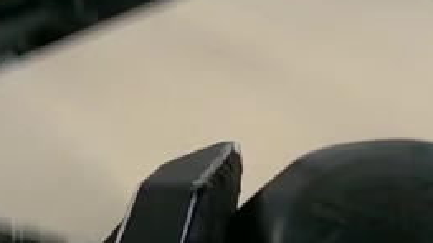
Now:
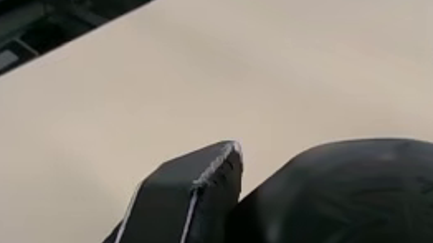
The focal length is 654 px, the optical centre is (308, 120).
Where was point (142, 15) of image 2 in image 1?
[162, 12]
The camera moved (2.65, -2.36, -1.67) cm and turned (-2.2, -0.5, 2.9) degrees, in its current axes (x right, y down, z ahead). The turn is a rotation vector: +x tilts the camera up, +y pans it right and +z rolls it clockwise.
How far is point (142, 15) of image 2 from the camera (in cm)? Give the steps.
In image 1: (162, 12)
Lens distortion: small
Corrected for the turn = (162, 12) rotated by (2.2, 0.5, -2.9) degrees = (161, -6)
Shift in y = -6 - 15 = -21 px
Pixels from centre = -6 - 120 = -126 px
Depth = (focal length * move down - pixels from centre * move ahead) / shift = (654 * (-2.36) - (-126) * (-1.67)) / (-21) = (-1543.44 - 210.42) / (-21) = -1753.86 / (-21) = 83.5 cm
